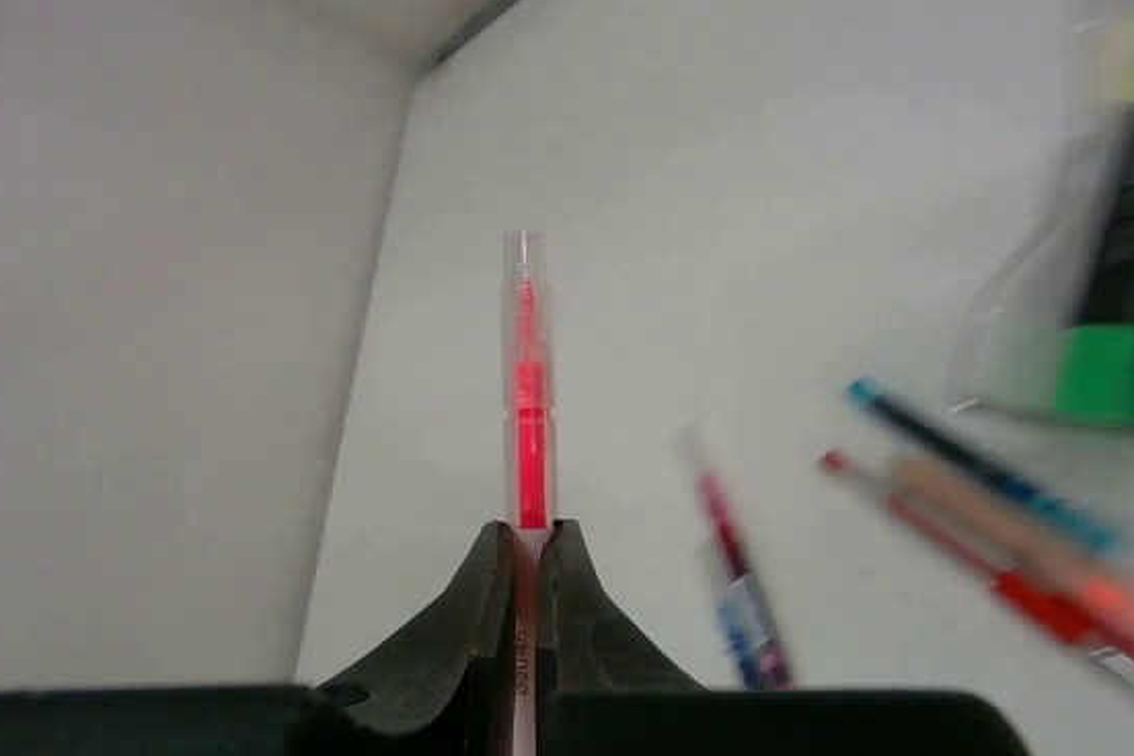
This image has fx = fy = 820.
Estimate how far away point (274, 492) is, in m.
0.706
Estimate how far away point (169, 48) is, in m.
0.667
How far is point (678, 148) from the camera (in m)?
0.459
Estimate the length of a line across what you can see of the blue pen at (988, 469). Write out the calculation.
Real size ≈ 11.1 cm
Opposite edges: (852, 386), (1114, 547)
Size in the image = √((1114 − 852)² + (547 − 386)²) = 308 px
